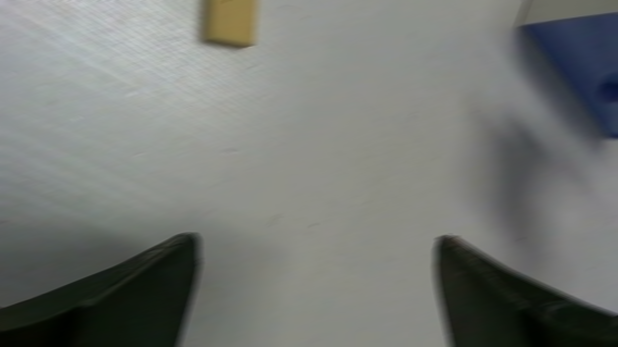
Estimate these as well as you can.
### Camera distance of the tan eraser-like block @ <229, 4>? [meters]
0.198 m

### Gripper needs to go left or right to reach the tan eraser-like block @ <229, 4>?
left

